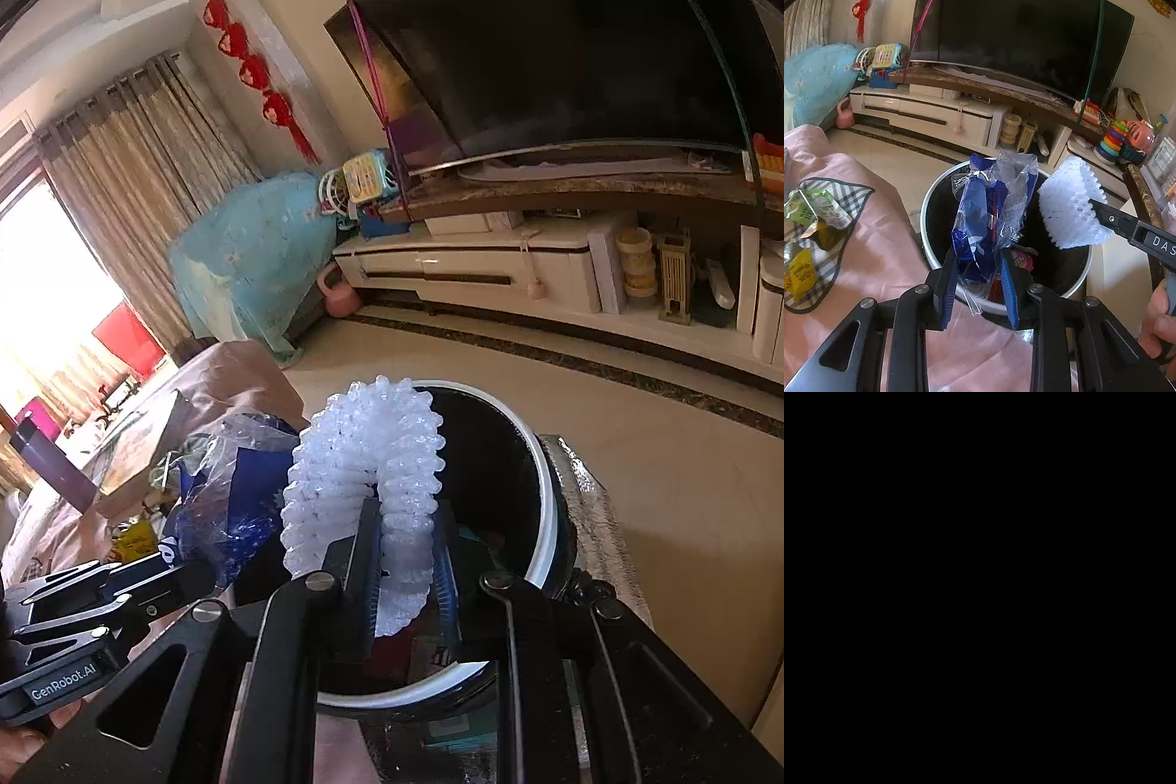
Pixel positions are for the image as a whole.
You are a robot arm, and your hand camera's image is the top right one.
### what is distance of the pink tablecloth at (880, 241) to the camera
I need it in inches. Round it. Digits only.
7

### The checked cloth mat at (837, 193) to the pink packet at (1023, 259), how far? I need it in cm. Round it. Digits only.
28

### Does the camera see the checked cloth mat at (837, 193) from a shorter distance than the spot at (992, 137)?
Yes.

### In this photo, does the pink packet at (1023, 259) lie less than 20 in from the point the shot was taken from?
Yes.

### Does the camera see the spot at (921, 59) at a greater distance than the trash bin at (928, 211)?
Yes.

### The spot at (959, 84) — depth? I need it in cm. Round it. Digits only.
82

